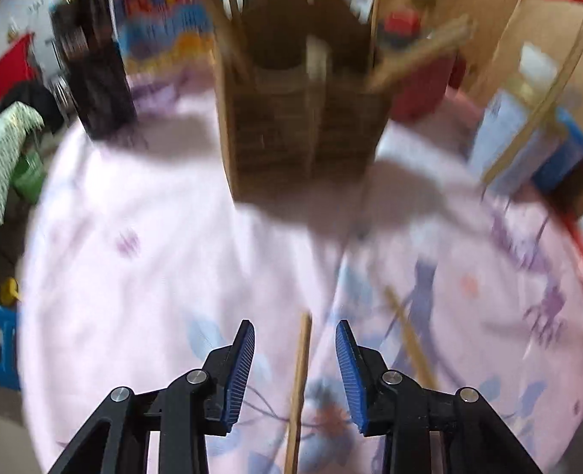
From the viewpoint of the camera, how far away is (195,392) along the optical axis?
6.5cm

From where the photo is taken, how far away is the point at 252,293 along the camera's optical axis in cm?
19.8

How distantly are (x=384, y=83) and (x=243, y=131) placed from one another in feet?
0.38

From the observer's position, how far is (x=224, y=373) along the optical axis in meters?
0.08

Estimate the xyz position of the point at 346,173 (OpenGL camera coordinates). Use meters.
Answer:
(0.056, 0.065, -0.258)

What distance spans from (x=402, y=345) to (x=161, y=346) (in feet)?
0.63

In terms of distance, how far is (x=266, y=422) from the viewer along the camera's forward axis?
0.15 meters

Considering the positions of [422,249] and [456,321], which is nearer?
[456,321]

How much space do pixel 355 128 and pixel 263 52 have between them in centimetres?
10.1

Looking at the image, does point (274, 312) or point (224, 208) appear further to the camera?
point (224, 208)

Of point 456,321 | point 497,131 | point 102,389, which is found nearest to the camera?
point 102,389

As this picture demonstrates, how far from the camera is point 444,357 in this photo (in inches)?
7.35

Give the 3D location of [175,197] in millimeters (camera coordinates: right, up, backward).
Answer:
(-112, 40, -235)

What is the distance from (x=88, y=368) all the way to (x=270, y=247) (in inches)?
7.47

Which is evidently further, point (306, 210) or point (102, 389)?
point (306, 210)

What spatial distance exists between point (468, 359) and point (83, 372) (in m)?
0.34

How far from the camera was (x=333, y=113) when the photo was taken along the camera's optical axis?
0.19 metres

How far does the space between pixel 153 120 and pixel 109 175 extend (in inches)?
3.81

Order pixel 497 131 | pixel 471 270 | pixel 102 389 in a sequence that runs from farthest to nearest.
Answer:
pixel 497 131 > pixel 471 270 > pixel 102 389

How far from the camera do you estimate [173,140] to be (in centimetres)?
27.4

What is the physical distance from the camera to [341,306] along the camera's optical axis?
201mm

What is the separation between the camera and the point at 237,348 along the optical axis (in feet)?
0.30

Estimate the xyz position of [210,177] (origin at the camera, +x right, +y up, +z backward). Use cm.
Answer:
(-8.0, 6.0, -25.1)
